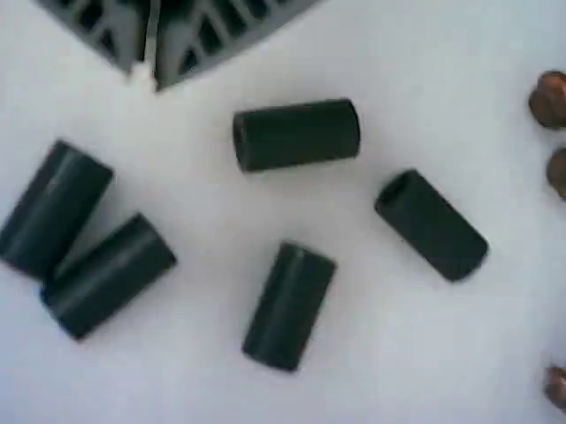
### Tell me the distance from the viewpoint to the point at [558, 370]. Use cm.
22.6 centimeters

